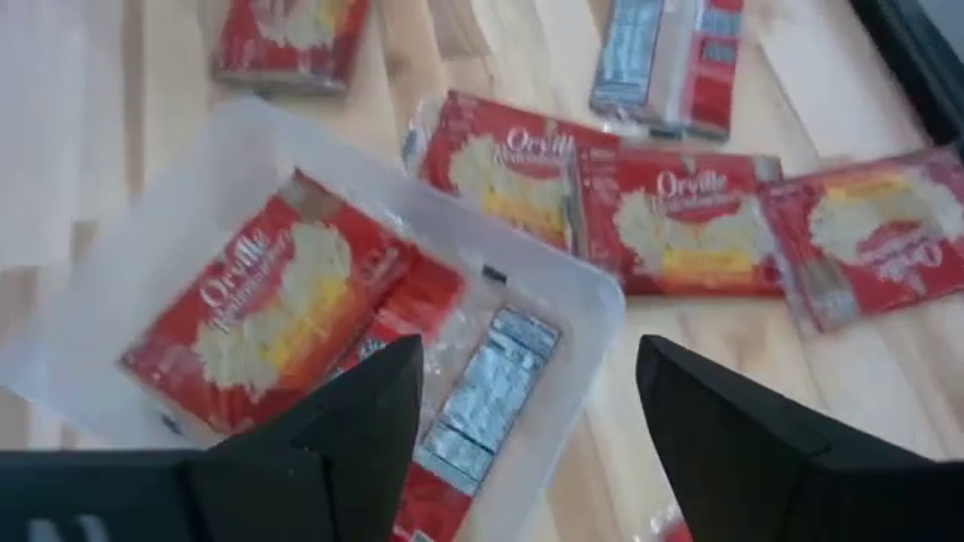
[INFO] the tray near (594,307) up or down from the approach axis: down
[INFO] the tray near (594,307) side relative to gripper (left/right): right
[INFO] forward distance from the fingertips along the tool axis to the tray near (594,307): 18.9 cm
